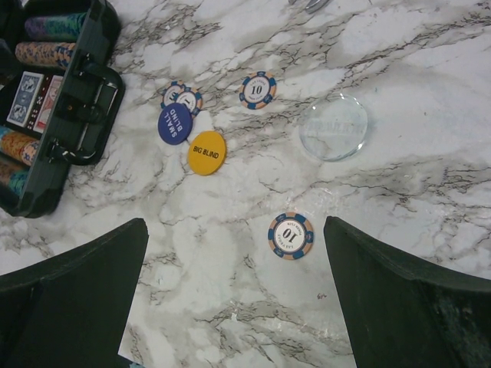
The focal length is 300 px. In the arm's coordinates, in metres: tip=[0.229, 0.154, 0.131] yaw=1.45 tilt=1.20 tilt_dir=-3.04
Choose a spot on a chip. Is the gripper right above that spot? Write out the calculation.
Chip: at (290, 234)
Where the gripper would land: (308, 241)
Offset right in the picture ≈ -0.016 m
Offset up in the picture ≈ 0.007 m
Picture right, in the arm's axes = (cos(yaw), sin(yaw)) = (cos(1.45), sin(1.45)) = (0.121, 0.993)
Picture up, in the arm's axes = (-sin(yaw), cos(yaw)) = (-0.993, 0.121)
Move = offset right × picture right + offset up × picture up = -0.016 × (0.121, 0.993) + 0.007 × (-0.993, 0.121) = (-0.009, -0.015) m
Target = tip + move = (0.229, 0.154) + (-0.009, -0.015) = (0.220, 0.139) m
Length of the move = √((-0.009)² + (-0.015)²) = 0.017 m
Lined up (within 0.02 m)? 0.017 < 0.02, so yes
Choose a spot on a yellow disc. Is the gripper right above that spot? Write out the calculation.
Yellow disc: at (207, 153)
Where the gripper would land: (308, 241)
Offset right in the picture ≈ -0.100 m
Offset up in the picture ≈ 0.095 m
Picture right, in the arm's axes = (cos(yaw), sin(yaw)) = (cos(1.45), sin(1.45)) = (0.121, 0.993)
Picture up, in the arm's axes = (-sin(yaw), cos(yaw)) = (-0.993, 0.121)
Move = offset right × picture right + offset up × picture up = -0.100 × (0.121, 0.993) + 0.095 × (-0.993, 0.121) = (-0.106, -0.088) m
Target = tip + move = (0.229, 0.154) + (-0.106, -0.088) = (0.123, 0.066) m
Length of the move = √((-0.106)² + (-0.088)²) = 0.138 m
Lined up (within 0.02 m)? 0.138 ≥ 0.02, so no
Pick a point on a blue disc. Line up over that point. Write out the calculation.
Blue disc: at (174, 126)
Where the gripper would land: (308, 241)
Offset right in the picture ≈ -0.144 m
Offset up in the picture ≈ 0.135 m
Picture right, in the arm's axes = (cos(yaw), sin(yaw)) = (cos(1.45), sin(1.45)) = (0.121, 0.993)
Picture up, in the arm's axes = (-sin(yaw), cos(yaw)) = (-0.993, 0.121)
Move = offset right × picture right + offset up × picture up = -0.144 × (0.121, 0.993) + 0.135 × (-0.993, 0.121) = (-0.151, -0.127) m
Target = tip + move = (0.229, 0.154) + (-0.151, -0.127) = (0.078, 0.027) m
Length of the move = √((-0.151)² + (-0.127)²) = 0.197 m
Lined up before moving (within 0.02 m)? 0.197 ≥ 0.02, so no
